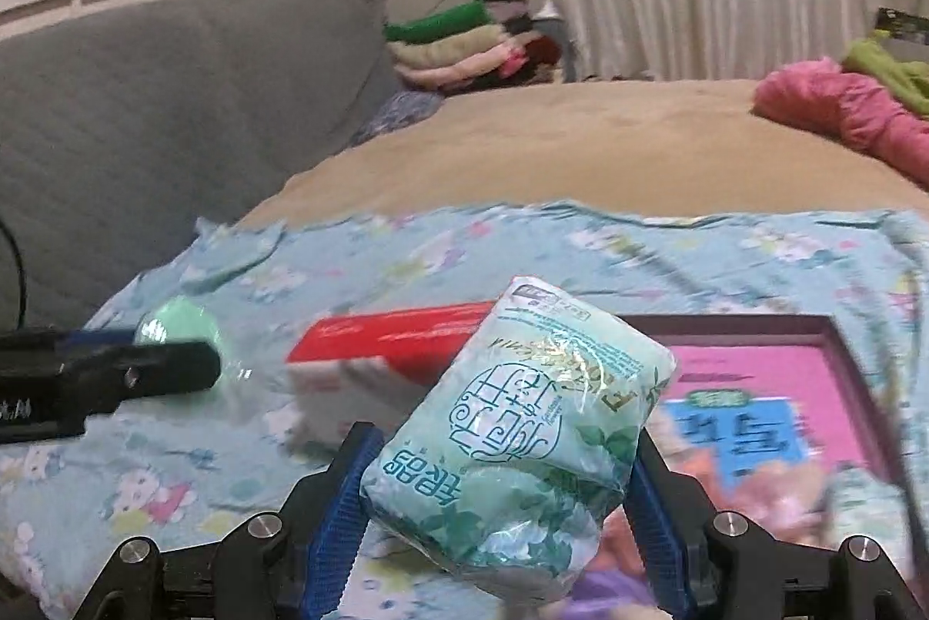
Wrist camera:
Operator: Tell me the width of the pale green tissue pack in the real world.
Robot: 5.0 cm
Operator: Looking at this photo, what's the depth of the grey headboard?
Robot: 68.8 cm
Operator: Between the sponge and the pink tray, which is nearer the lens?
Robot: The sponge
